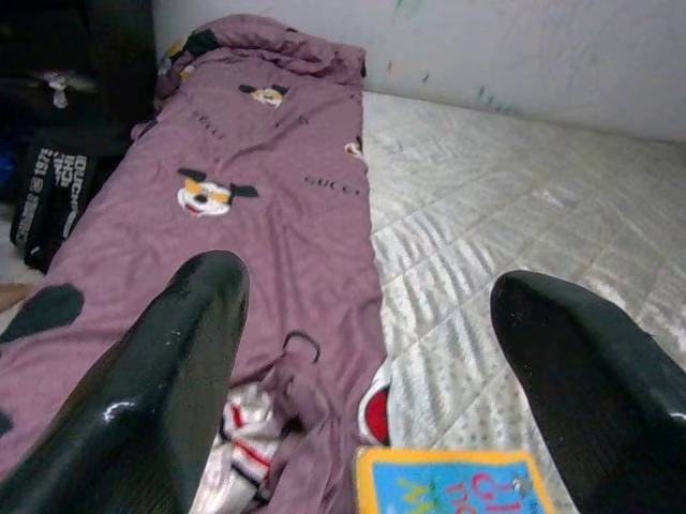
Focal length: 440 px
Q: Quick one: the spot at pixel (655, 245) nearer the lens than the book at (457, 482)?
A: no
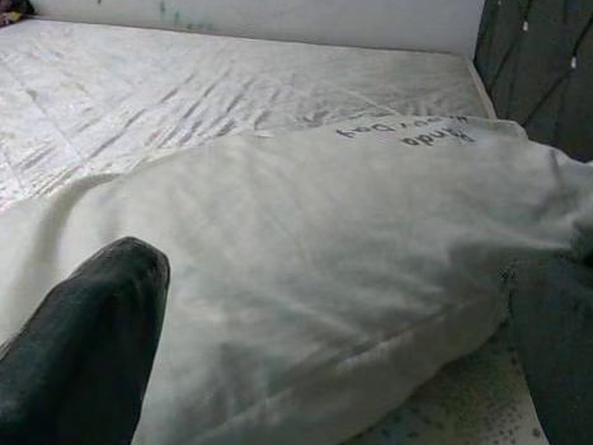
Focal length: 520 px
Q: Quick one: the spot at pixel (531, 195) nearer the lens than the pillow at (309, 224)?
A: no
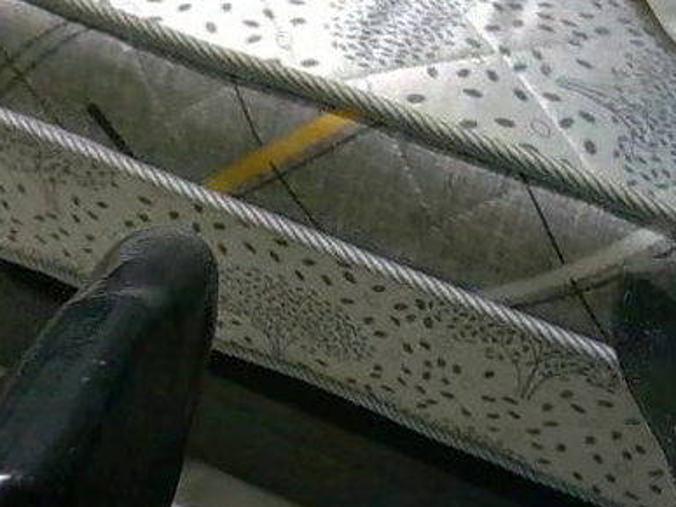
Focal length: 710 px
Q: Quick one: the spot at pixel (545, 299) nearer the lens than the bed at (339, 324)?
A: yes
